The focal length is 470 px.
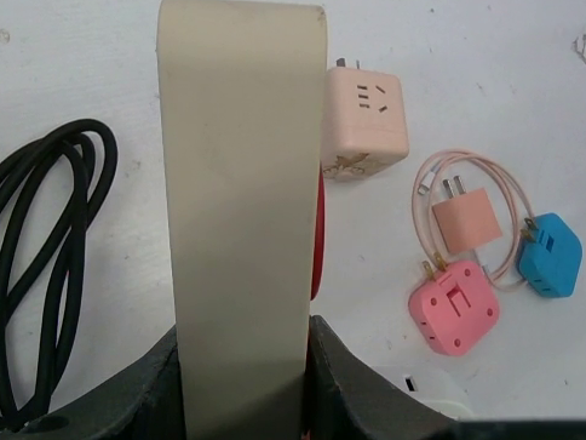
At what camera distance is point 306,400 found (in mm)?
112

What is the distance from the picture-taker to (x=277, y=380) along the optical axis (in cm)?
10.4

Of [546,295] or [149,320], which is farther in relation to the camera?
[546,295]

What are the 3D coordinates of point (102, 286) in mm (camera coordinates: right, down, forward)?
(-110, 39, 268)

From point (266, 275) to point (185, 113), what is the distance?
3.4 centimetres

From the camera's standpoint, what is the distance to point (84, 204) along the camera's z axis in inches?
10.16

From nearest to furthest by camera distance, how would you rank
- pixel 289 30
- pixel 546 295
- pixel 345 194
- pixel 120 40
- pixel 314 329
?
pixel 289 30
pixel 314 329
pixel 120 40
pixel 345 194
pixel 546 295

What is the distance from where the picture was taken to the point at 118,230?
279mm

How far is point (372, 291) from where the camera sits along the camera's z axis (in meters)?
0.343

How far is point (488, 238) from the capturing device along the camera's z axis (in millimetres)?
367

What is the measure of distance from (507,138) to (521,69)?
83 millimetres

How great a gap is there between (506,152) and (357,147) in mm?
210

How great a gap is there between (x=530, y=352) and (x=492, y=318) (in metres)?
0.069

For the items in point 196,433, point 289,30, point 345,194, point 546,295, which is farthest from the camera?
point 546,295

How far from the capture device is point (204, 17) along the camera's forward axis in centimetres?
7.6

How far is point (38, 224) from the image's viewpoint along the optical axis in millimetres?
261

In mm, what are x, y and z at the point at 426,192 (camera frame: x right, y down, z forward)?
(108, -22, 385)

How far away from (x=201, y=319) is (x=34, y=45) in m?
0.264

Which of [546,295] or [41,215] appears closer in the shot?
[41,215]

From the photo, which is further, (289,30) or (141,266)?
(141,266)

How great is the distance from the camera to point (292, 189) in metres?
0.087

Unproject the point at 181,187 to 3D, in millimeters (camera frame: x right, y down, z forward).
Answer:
(-20, -6, 84)

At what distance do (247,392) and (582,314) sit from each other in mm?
433
